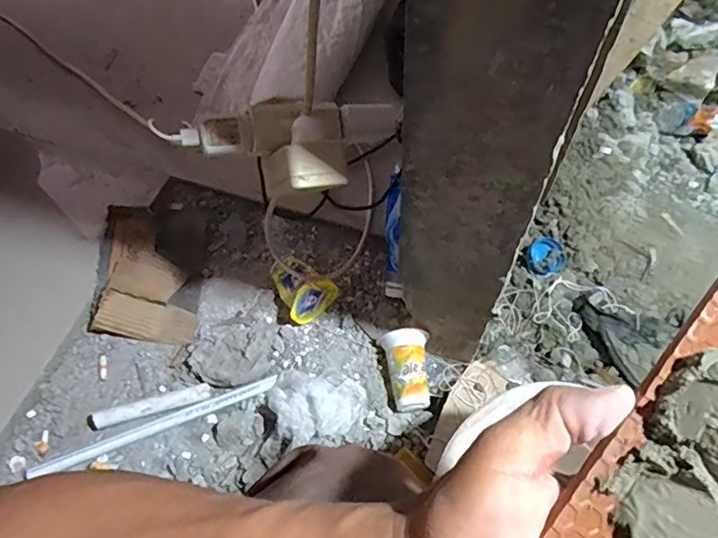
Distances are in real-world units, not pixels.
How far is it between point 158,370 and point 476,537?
24.54 inches

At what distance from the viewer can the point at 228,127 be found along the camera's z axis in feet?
1.612

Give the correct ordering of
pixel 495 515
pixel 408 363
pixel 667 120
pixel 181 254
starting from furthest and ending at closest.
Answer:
pixel 667 120 → pixel 181 254 → pixel 408 363 → pixel 495 515

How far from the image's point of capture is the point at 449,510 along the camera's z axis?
0.200 m

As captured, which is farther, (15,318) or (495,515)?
(15,318)

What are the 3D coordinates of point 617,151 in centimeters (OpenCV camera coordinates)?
(47.6, -21.8, 97.2)

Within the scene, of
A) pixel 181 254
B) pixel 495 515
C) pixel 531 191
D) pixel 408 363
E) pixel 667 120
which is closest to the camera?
pixel 495 515

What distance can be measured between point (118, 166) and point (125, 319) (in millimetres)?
278

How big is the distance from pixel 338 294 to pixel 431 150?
1.263ft

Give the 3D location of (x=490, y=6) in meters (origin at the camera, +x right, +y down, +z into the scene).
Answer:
(0.075, -0.150, 0.302)

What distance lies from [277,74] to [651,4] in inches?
23.04

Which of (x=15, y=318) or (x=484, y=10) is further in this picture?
(x=15, y=318)

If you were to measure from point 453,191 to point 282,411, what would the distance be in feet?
1.181

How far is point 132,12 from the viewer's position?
1.172 m

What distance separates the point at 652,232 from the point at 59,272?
3.351 feet

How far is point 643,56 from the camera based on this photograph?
1.115 m

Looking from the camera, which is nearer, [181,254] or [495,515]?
[495,515]

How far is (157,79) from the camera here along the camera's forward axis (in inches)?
37.97

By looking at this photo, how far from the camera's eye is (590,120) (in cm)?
97.8

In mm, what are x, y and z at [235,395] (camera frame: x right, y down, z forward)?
(-162, 167, 694)

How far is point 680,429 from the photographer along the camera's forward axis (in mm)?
208

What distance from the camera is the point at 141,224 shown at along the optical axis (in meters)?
0.821

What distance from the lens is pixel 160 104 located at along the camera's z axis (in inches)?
35.99
